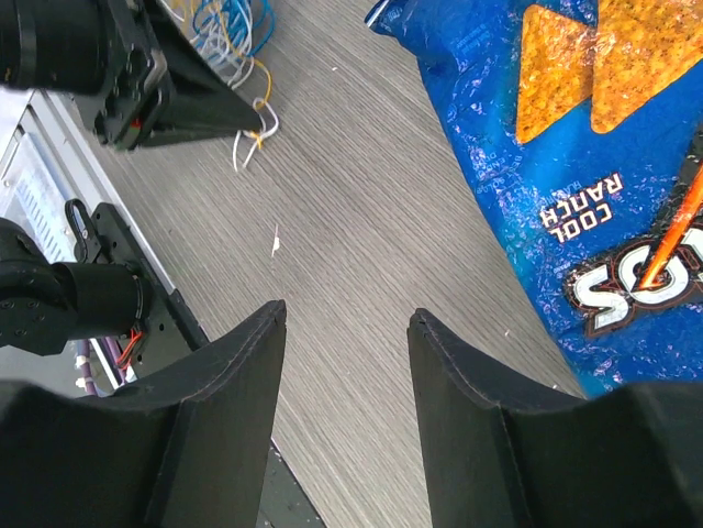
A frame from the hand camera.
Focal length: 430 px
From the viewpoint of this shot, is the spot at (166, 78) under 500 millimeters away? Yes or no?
yes

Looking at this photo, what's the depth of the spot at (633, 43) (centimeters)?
approx. 18.5 centimeters

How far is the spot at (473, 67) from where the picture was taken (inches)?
approx. 8.1 inches

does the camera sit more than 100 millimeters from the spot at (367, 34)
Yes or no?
yes

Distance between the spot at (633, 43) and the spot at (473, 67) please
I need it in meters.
approx. 0.067 meters

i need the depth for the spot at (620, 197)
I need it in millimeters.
approx. 184 millimeters

